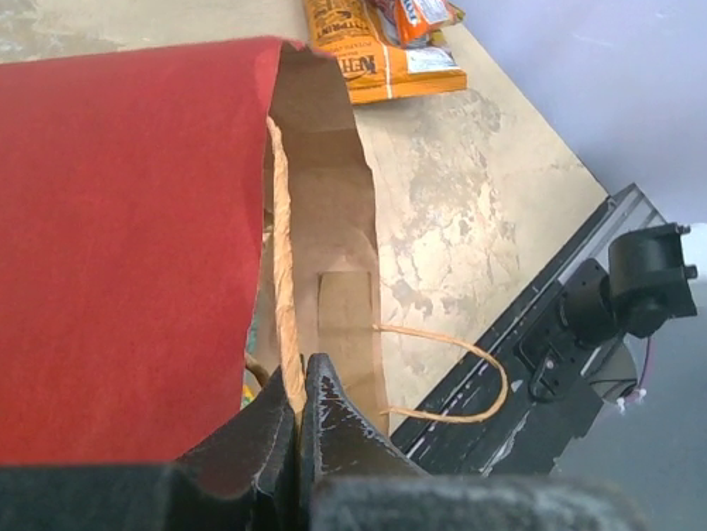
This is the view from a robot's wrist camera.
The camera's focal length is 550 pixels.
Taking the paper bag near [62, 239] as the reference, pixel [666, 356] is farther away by 50.5 centimetres.
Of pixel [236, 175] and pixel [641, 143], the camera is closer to pixel [236, 175].
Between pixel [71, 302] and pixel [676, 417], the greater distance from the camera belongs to pixel [676, 417].
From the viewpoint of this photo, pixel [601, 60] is 74.5 centimetres away.
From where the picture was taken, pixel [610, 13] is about 71.2 centimetres away.
